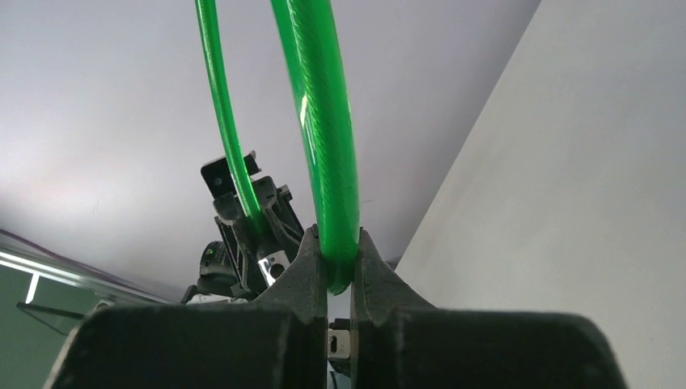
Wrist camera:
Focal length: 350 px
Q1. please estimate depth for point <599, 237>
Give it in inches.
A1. 14.5 inches.

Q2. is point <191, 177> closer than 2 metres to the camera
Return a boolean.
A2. true

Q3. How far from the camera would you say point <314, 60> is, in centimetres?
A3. Its depth is about 7.8 centimetres.

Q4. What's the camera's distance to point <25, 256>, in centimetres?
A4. Somewhere near 76.3 centimetres.

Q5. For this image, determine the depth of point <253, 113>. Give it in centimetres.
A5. Roughly 73.4 centimetres from the viewpoint.

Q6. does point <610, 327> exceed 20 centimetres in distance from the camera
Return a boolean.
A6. true

